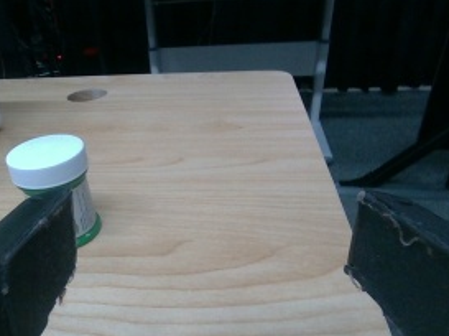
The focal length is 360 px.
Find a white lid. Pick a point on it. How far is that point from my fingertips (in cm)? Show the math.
Where the fingertips would meet: at (205, 213), depth ≈ 11.2 cm
White lid: at (48, 160), depth ≈ 18.1 cm
Ahead = object depth - fingertip depth = 18.1 - 11.2 = 6.9 cm
Right of the fingertips ≈ -7.4 cm
Down from the fingertips ≈ -2.3 cm
Distance = sqrt(ahead^2 + right^2 + down^2) = sqrt(6.9^2 + (-7.4)^2 + (-2.3)^2) = 10.4 cm
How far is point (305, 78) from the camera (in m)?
1.73
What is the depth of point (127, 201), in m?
0.24
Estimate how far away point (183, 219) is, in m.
0.22
